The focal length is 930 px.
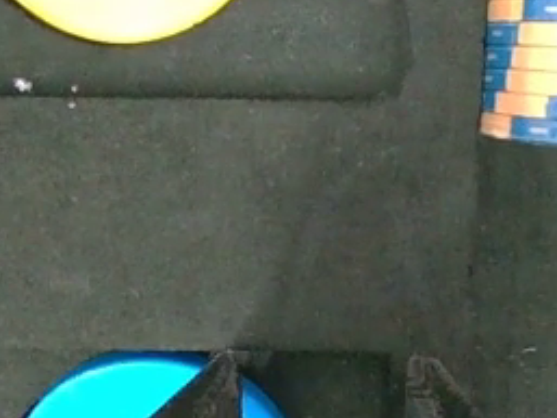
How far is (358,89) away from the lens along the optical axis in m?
0.152

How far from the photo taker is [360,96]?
15.2cm

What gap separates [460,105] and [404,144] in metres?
0.010

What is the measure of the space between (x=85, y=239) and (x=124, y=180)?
0.011 m

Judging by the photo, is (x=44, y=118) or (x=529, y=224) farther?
(x=529, y=224)

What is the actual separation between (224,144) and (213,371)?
0.112 ft

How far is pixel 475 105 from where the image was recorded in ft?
0.462

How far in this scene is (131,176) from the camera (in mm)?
144

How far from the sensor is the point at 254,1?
0.153 metres

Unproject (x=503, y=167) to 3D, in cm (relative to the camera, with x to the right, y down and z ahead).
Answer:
(4.0, -0.7, 16.3)

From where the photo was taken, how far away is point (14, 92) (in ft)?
0.510

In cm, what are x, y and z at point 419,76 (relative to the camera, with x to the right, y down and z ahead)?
(2.2, -2.0, 14.1)

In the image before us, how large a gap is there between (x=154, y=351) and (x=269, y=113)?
0.045m

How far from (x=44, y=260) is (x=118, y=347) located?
0.058 feet

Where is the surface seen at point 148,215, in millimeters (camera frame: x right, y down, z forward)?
(-19, 1, 145)

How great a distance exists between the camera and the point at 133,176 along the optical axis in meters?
0.144

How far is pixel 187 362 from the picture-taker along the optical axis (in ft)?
0.511

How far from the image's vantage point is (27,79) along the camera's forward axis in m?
0.155
